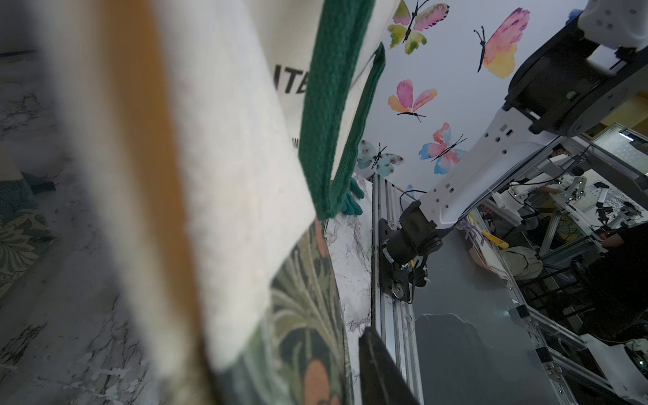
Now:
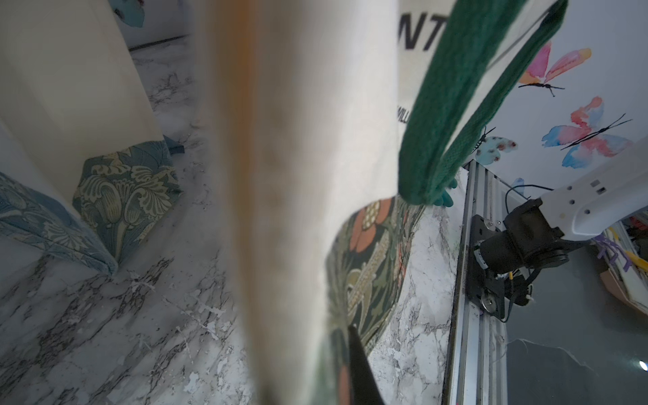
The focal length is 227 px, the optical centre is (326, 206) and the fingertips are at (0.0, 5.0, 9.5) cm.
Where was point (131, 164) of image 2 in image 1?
out of view
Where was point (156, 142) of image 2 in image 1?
[9, 182]
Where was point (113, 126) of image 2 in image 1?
out of view
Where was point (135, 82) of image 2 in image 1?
out of view
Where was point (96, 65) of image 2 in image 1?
out of view
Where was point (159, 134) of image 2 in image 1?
[14, 172]
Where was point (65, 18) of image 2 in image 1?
out of view
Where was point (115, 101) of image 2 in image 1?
out of view
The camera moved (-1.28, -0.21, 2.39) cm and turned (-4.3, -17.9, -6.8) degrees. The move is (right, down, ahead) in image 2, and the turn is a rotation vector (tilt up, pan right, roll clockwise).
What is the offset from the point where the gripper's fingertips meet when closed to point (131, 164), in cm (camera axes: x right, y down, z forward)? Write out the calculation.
Same point in image 1: out of view, so can't triangulate
Depth ≈ 23.1 cm
Right of the camera ≈ -20.0 cm
Down from the camera ≈ -4.0 cm
From the fingertips = (right, down, depth) - fingertips = (-20.0, -4.0, 23.1) - (0.0, 5.0, 9.5) = (-20.0, -9.0, 13.6) cm
If I closed now, would that point be between the fingertips? no
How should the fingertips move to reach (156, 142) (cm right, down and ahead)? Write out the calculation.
Same point in image 1: (9, 182)
Lens distortion: small
Corrected for the turn = (9, 182) rotated by (4.3, 17.9, 6.8) degrees = (160, 150)
Shift in y = 150 - 142 = 8 px, too small to triangulate
Depth ≈ 23.9 cm
Right of the camera ≈ -18.0 cm
Down from the camera ≈ -6.3 cm
From the fingertips = (right, down, depth) - fingertips = (-18.0, -6.3, 23.9) - (0.0, 5.0, 9.5) = (-18.0, -11.3, 14.4) cm
If I closed now, would that point be between the fingertips? no
